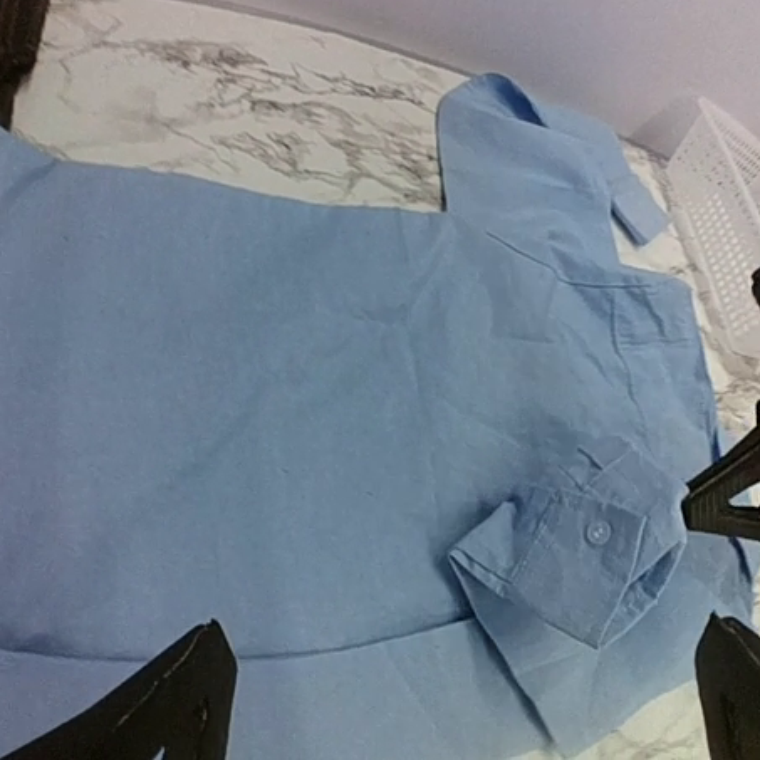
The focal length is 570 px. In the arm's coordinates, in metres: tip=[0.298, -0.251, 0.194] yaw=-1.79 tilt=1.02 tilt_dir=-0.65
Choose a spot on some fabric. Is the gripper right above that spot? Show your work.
Fabric: pixel (391, 442)
Going straight down, the gripper lands at: (247, 631)
Offset right in the picture ≈ 0.073 m
Offset up in the picture ≈ 0.109 m
Picture right, in the arm's axes = (cos(yaw), sin(yaw)) = (cos(-1.79), sin(-1.79)) = (-0.217, -0.976)
Picture up, in the arm's axes = (-sin(yaw), cos(yaw)) = (0.976, -0.217)
Move = offset right * picture right + offset up * picture up = 0.073 * (-0.217, -0.976) + 0.109 * (0.976, -0.217) = (0.091, -0.095) m
Target = tip + move = (0.298, -0.251) + (0.091, -0.095) = (0.389, -0.346) m
Length of the move = sqrt(0.091^2 + (-0.095)^2) = 0.132 m
Lined up (within 0.02 m)? 0.132 >= 0.02, so no
